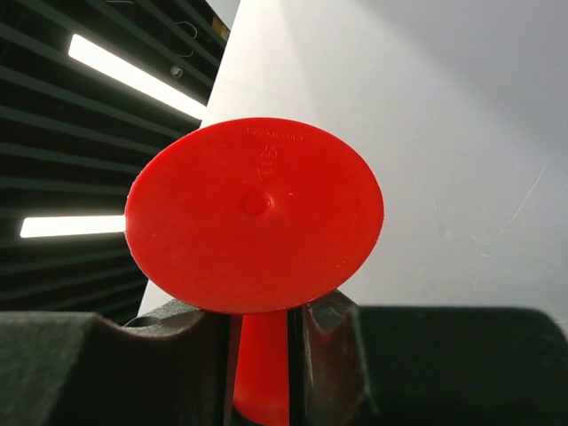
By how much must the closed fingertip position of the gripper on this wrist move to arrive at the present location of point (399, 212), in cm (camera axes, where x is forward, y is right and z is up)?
(46.5, 21.1, 2.3)

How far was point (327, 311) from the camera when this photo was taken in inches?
3.14

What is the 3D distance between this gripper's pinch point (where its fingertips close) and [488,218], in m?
0.546

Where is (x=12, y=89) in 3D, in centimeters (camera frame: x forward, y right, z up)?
(152.6, -120.1, 56.2)

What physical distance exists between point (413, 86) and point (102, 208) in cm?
217.3

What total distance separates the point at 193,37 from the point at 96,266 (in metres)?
1.699

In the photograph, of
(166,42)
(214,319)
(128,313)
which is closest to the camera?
(214,319)

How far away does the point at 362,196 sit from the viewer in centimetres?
10.2

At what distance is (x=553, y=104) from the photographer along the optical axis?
1.773 ft

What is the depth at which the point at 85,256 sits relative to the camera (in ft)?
7.274

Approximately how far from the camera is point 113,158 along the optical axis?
85.02 inches

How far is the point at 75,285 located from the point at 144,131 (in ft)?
3.601

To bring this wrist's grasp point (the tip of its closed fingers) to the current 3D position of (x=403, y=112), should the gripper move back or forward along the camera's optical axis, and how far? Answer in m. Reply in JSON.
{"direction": "forward", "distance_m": 0.458}

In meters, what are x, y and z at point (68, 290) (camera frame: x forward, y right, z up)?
(2.221, -1.387, -0.477)

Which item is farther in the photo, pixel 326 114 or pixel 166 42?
pixel 166 42

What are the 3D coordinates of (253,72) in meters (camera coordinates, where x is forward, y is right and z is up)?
(0.690, -0.062, 0.285)

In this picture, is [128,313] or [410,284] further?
[128,313]

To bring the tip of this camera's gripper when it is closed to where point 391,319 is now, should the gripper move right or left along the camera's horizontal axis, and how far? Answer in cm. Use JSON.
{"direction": "right", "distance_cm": 1.8}

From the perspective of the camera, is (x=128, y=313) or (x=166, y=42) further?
(x=128, y=313)

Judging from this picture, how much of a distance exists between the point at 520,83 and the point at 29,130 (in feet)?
6.389

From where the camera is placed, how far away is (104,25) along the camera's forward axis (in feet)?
5.881

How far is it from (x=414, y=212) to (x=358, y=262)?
0.555 m

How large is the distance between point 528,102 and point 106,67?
1947 mm

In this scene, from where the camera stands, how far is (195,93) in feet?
8.736

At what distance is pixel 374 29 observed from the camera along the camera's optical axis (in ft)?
2.026

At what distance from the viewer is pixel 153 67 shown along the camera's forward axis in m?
2.195

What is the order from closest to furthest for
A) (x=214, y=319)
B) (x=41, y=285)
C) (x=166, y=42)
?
(x=214, y=319), (x=41, y=285), (x=166, y=42)
